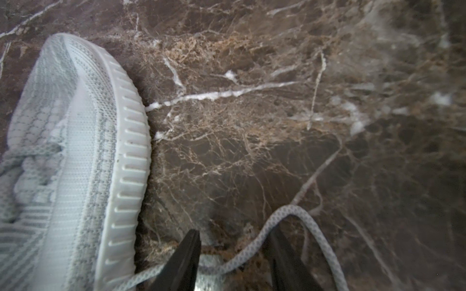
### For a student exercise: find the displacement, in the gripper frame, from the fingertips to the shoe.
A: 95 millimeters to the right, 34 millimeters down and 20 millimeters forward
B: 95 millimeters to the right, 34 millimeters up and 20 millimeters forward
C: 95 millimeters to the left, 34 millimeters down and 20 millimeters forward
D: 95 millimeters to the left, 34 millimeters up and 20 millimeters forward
D

